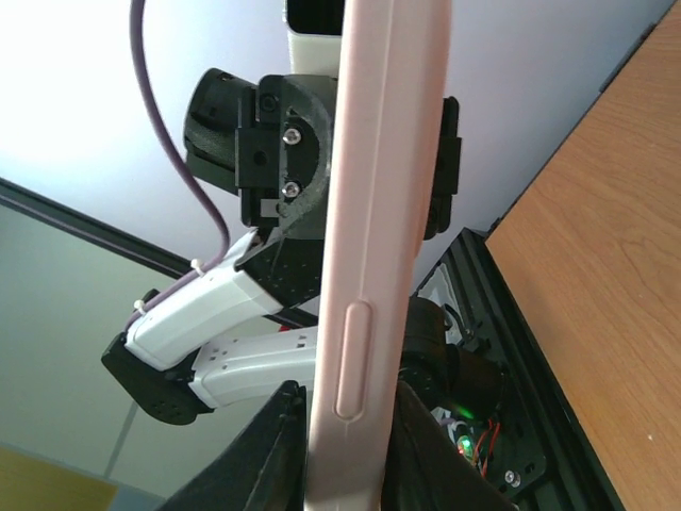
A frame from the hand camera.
Of pixel <201, 234> and the case at <383, 212>, the camera is closer to the case at <383, 212>.
Pixel <121, 422> lies at roughly 108.2 cm from the camera.
In this image, the depth of pixel <430, 134> is roughly 6.3 cm.
The 3D distance between the case at <383, 212> and pixel <194, 320> comes to 34.5 cm.
